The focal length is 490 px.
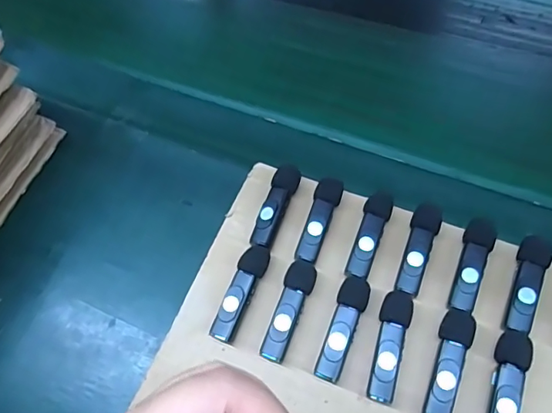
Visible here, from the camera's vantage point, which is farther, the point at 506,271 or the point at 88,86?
the point at 88,86

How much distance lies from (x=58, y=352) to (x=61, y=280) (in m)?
0.054

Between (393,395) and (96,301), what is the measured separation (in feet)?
0.719

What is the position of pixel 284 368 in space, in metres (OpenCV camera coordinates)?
(0.005, 0.100, 0.300)

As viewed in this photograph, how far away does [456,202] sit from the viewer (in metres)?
0.377

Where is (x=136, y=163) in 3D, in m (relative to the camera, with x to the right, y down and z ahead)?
(-0.118, -0.036, 0.411)

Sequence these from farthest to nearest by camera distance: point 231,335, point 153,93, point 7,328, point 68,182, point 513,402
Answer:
point 153,93, point 68,182, point 7,328, point 231,335, point 513,402

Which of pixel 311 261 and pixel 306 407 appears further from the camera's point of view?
pixel 311 261

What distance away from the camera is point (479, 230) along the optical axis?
0.317 meters

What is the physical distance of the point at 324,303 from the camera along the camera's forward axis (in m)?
0.310

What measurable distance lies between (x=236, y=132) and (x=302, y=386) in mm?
224

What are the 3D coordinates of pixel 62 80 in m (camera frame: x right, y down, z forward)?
(-0.194, -0.115, 0.442)

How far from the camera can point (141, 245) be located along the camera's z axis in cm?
37.7

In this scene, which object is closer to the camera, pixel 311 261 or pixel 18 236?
pixel 311 261

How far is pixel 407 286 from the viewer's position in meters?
0.310

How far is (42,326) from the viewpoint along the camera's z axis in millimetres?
356

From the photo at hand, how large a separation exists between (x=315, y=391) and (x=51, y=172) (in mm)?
286

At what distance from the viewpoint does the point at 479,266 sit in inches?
12.02

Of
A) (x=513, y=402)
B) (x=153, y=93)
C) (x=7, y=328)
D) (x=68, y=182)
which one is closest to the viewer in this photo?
(x=513, y=402)

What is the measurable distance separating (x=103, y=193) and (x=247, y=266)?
0.501ft

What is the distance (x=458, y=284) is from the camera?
0.998 ft

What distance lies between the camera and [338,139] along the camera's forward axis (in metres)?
0.419

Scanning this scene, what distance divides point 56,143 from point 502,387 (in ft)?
1.260
